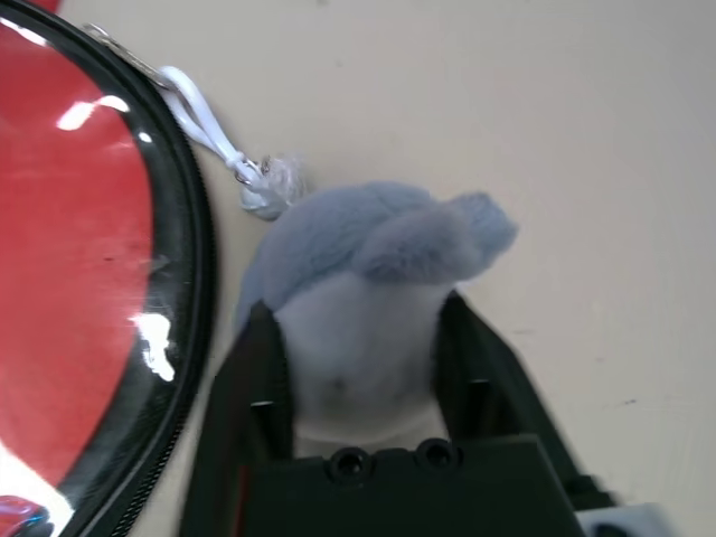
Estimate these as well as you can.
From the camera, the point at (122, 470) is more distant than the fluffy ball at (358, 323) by 3.8 cm.
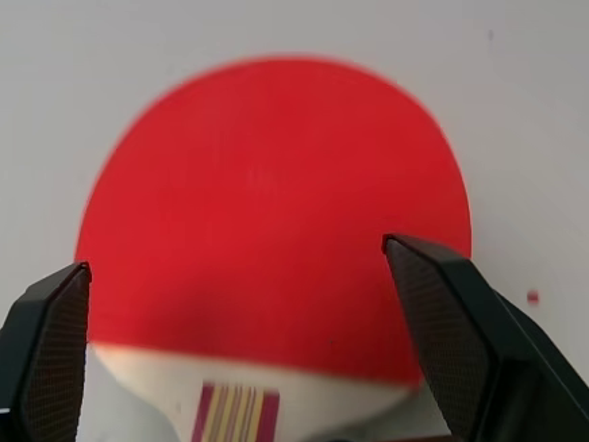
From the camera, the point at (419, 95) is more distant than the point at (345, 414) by 6.8 cm.
